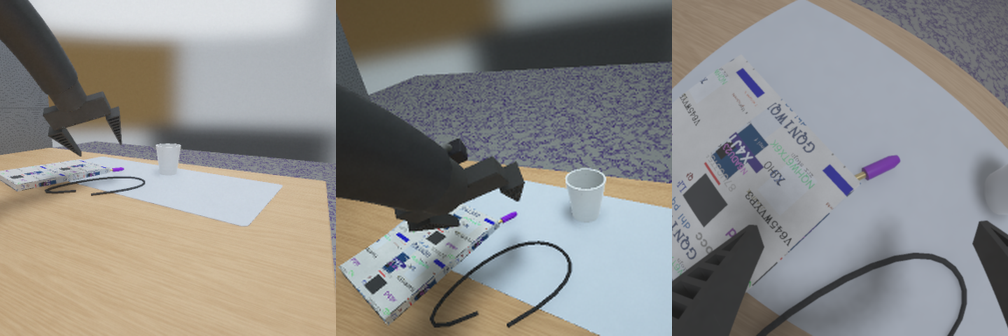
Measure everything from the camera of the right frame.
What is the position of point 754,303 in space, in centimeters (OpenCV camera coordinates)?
(-6.8, 10.3, 14.1)

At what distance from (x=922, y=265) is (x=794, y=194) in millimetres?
121

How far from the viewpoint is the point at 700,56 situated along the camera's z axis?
0.628ft

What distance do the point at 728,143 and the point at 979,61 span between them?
6.101ft

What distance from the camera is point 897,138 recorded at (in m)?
0.198

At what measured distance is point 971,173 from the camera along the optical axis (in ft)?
0.666

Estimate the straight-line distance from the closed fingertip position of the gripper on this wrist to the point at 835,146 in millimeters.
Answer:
104

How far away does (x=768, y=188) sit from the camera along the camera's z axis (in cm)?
15.2

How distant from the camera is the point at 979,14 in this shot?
1.682 metres

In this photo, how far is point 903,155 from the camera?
0.638ft

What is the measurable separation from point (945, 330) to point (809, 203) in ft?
0.567

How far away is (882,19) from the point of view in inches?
9.87

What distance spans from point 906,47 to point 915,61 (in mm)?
24

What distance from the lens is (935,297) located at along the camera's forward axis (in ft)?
0.531

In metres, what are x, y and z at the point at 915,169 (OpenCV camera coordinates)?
(0.067, 0.002, 0.192)

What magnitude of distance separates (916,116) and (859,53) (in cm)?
9.3

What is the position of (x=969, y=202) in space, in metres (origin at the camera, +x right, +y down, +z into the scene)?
(0.127, 0.035, 0.193)

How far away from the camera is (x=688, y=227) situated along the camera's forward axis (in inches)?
5.26

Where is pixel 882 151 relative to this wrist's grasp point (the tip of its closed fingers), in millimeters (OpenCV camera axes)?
(25, -47, 96)

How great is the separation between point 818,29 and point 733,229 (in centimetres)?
22.3
